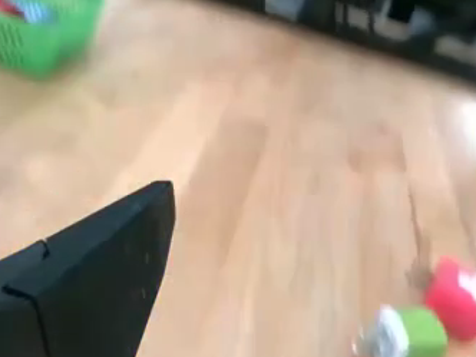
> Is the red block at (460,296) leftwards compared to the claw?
no
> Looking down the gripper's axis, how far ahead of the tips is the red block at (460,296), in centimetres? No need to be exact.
14 centimetres
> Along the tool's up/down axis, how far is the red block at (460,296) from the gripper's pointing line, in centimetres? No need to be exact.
16 centimetres down
